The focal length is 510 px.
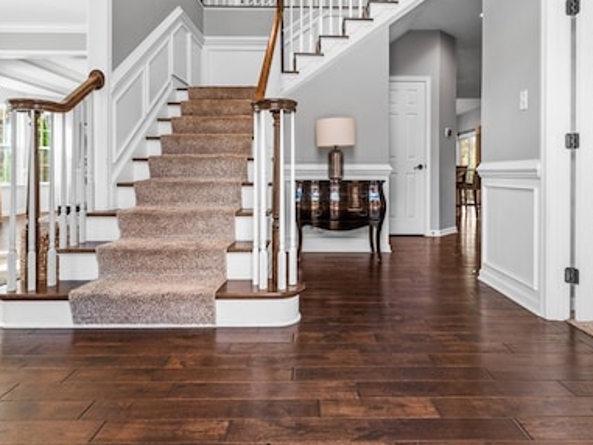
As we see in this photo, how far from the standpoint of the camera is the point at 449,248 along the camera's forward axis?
5245mm

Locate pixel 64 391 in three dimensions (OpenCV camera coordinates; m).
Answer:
(-0.79, 0.58, 1.84)

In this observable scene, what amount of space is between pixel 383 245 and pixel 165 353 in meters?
3.21

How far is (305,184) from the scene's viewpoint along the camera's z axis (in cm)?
468

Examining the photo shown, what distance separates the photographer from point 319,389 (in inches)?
71.2

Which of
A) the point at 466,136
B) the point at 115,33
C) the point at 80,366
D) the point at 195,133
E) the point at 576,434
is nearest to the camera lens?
the point at 576,434

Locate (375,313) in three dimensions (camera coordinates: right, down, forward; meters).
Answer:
(0.43, 0.49, 2.78)

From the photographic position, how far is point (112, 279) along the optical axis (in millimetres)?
2890

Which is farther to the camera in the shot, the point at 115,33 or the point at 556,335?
the point at 115,33

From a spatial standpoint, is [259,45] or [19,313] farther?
[259,45]

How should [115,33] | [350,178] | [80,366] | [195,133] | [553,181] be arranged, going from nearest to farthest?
[80,366]
[553,181]
[115,33]
[195,133]
[350,178]

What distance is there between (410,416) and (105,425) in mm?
912

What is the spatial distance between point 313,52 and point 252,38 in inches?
36.1

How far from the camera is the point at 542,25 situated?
2.60 m

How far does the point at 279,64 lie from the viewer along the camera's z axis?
500cm

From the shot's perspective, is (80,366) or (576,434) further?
(80,366)

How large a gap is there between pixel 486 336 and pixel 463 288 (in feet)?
3.39

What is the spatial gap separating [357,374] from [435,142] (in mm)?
4942

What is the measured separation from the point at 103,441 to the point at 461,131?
14.2 metres

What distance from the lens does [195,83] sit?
562 centimetres

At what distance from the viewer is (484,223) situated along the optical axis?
11.8 feet

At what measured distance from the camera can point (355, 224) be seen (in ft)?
15.5

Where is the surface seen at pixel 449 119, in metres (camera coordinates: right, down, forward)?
(1.99, -1.35, 6.51)
